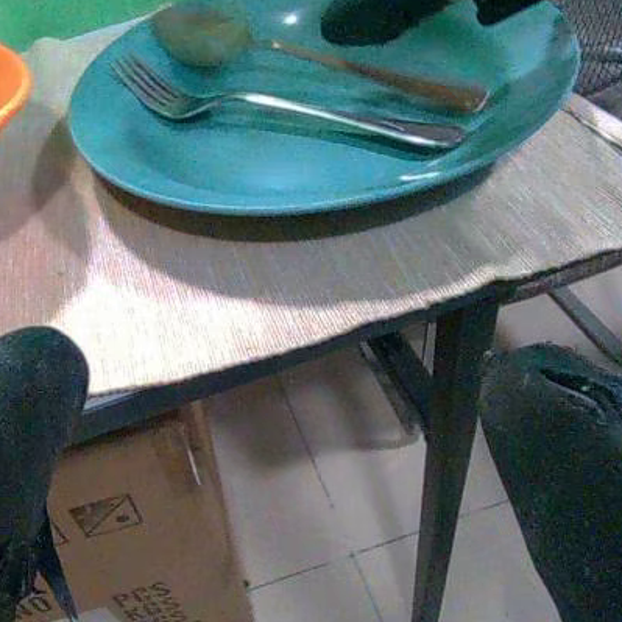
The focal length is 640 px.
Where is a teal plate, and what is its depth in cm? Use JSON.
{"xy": [240, 158], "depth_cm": 29.0}
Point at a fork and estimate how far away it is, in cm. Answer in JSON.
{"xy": [164, 98], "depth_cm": 31.9}
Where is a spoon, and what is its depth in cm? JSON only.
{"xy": [206, 38], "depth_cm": 33.1}
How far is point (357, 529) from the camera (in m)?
0.808
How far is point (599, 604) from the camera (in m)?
0.072
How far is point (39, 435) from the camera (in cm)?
8.3
